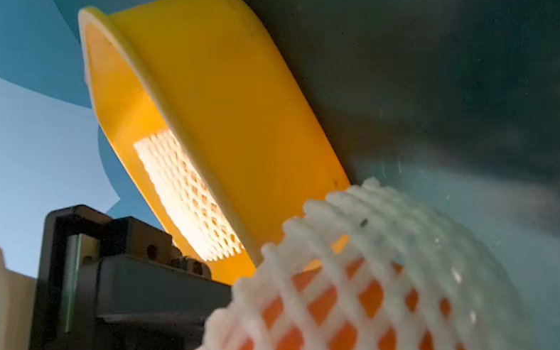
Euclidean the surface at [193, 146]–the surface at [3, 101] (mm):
642
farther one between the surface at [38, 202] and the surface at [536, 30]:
surface at [38, 202]
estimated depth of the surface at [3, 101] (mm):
742
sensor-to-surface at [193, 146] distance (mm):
203
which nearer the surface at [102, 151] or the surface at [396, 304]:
surface at [396, 304]
